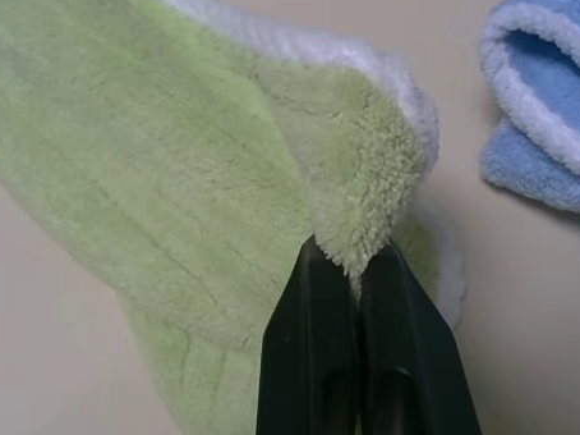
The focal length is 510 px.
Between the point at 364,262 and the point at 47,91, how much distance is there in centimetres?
15.1

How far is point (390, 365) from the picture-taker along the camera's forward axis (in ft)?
0.27

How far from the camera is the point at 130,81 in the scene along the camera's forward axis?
18.2cm

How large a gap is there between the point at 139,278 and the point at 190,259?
0.064 ft

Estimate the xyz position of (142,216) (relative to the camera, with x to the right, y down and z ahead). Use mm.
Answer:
(-50, 0, 172)

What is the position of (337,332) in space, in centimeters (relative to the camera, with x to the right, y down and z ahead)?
(0.9, 2.0, 9.0)

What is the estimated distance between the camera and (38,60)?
0.20 m

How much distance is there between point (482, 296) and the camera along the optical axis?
0.584 ft

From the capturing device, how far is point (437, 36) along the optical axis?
0.668ft

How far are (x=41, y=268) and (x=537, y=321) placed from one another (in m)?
0.19

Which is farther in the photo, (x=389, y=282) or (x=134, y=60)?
(x=134, y=60)

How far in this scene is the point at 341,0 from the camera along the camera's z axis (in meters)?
0.21

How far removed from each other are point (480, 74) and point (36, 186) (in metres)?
0.18

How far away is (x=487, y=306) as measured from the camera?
17.7 cm

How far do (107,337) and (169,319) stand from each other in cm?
4.2

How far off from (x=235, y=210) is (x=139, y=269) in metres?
0.04

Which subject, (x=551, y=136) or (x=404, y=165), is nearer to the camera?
(x=404, y=165)

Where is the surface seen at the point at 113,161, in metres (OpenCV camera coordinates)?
(-0.062, -0.020, 0.179)

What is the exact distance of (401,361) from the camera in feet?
0.27

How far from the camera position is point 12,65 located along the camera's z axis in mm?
201

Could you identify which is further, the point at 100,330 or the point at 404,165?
the point at 100,330
